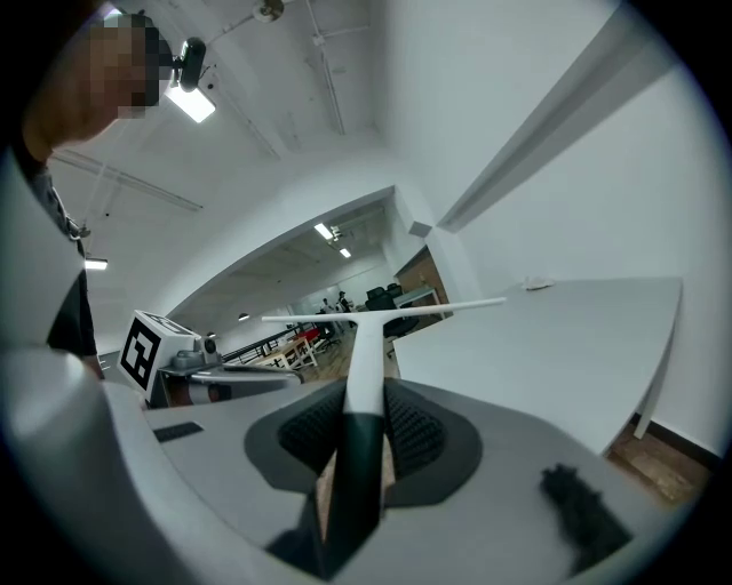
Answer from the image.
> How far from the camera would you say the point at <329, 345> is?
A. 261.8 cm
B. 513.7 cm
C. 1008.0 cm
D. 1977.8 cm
B
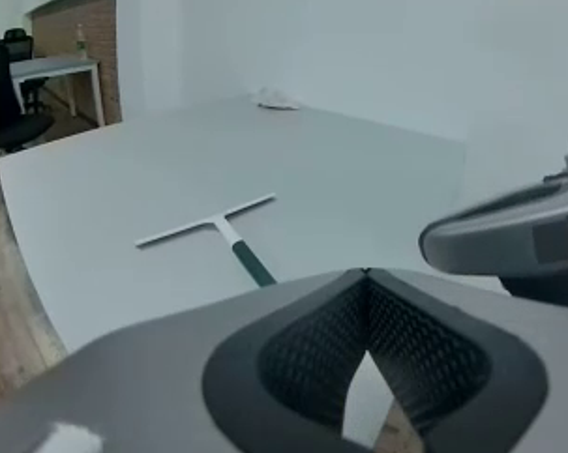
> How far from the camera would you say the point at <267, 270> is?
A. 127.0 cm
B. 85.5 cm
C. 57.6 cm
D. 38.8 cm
D
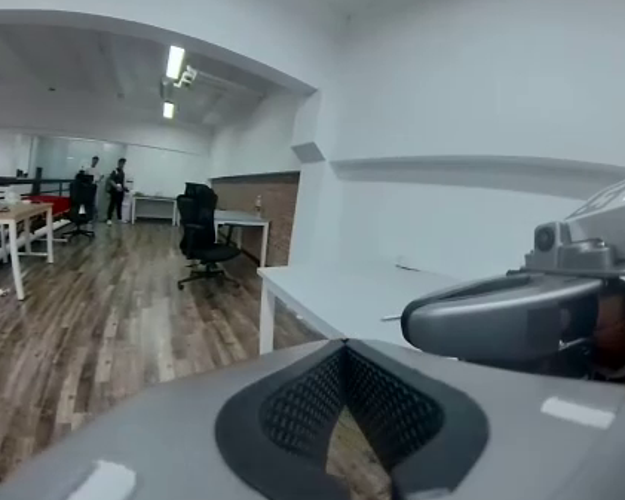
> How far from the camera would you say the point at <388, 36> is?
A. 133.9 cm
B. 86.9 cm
A
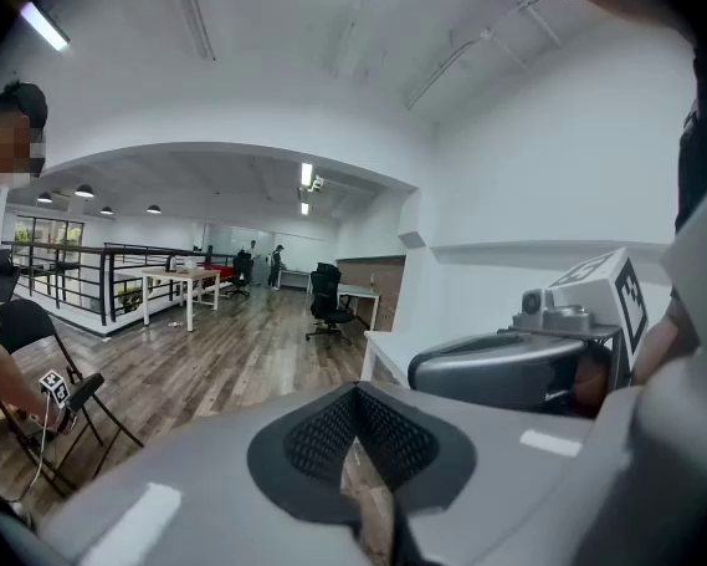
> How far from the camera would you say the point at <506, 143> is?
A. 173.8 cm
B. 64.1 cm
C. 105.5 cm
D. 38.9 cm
C
